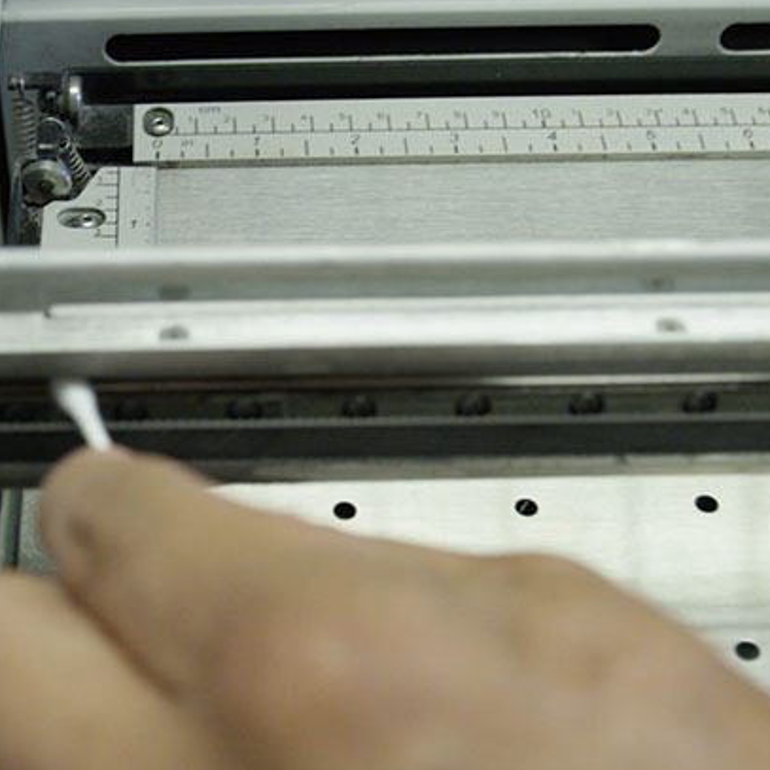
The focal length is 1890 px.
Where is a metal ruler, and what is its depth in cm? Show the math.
Location: (105, 212)
Opposite edges: (42, 237), (154, 193)
Size in the image = sqrt((154 - 42)^2 + (237 - 193)^2) = 120 px
Actual size: about 3.1 cm
Distance from the camera = focal length * actual size / size in the image = 1890 * 3.1 / 120 = 48.8 cm
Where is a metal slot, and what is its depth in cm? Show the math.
Location: (377, 44)
Opposite edges: (105, 48), (657, 36)
Size in the image = sqrt((657 - 105)^2 + (48 - 36)^2) = 552 px
Actual size: about 15.5 cm
Distance from the camera = focal length * actual size / size in the image = 1890 * 15.5 / 552 = 53.1 cm
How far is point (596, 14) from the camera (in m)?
0.51
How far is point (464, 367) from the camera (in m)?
0.38
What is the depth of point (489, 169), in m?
0.50
